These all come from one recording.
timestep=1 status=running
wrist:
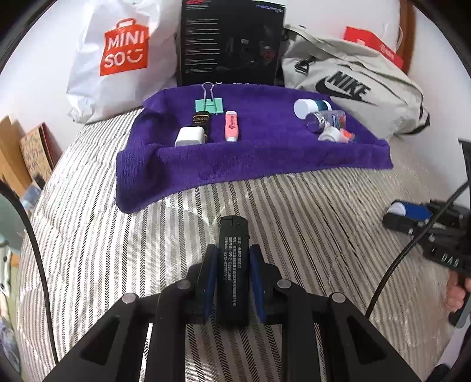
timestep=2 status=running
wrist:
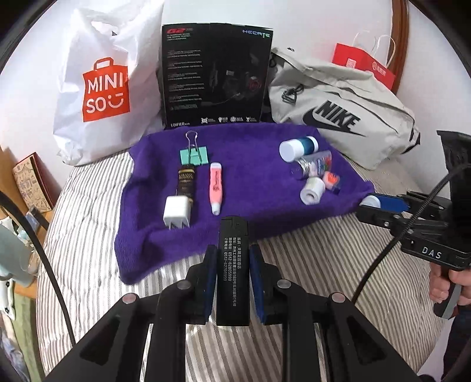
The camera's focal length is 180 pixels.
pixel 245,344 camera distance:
12.9 centimeters
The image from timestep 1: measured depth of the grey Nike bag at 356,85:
24.9 centimeters
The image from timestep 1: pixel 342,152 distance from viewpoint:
17.5 centimeters
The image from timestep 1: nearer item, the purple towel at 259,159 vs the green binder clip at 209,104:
The purple towel
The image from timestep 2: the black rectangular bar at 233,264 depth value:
11.2 centimeters
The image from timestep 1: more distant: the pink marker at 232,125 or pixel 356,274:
The pink marker at 232,125
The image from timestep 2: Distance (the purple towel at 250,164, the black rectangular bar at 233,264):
20.1 centimeters
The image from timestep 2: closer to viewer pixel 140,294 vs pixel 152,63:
Pixel 140,294
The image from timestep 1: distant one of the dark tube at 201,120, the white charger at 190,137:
The dark tube
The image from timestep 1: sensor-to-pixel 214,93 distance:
27.2 centimeters
